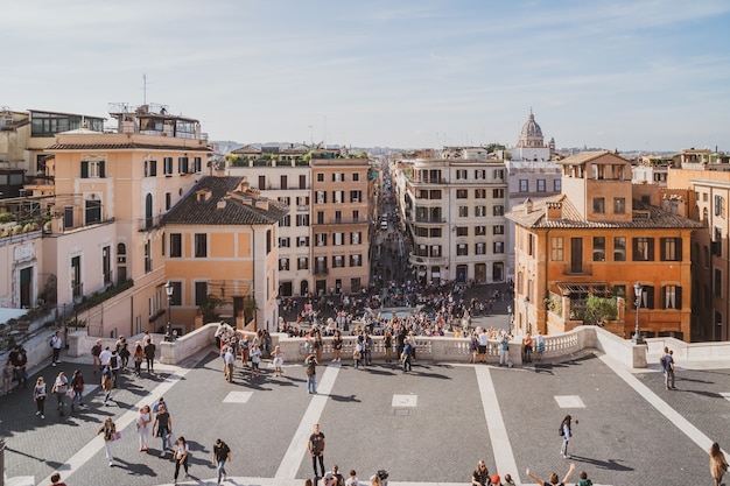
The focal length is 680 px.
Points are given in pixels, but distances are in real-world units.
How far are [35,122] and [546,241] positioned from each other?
41.1m

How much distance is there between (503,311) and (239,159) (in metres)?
31.5

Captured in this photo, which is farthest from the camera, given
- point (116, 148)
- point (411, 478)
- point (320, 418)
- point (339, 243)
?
point (339, 243)

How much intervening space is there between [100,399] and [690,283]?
119ft

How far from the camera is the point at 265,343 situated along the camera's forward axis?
27.9m

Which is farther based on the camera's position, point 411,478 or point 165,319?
point 165,319

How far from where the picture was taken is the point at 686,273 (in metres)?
41.1

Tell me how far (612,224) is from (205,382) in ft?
89.0

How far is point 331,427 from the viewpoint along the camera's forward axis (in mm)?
20797

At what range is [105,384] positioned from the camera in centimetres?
2245

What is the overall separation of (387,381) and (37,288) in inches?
704

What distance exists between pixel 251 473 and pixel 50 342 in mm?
12822

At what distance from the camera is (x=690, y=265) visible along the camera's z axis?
43688mm

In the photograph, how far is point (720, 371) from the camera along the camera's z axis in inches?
1021

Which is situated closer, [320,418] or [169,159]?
[320,418]

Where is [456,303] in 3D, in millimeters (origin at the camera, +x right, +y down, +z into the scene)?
(9011, 5969, 67188)

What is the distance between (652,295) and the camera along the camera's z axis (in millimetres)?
40969

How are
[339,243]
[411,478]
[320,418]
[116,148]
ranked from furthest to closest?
[339,243], [116,148], [320,418], [411,478]

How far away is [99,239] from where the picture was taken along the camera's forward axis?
3741 cm

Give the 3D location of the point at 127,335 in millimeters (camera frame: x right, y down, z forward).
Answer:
(-13494, 5239, 38812)

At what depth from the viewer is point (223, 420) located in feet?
69.5

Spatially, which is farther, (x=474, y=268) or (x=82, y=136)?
(x=474, y=268)

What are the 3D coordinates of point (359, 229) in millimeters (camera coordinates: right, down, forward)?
(-582, -1553, 75750)
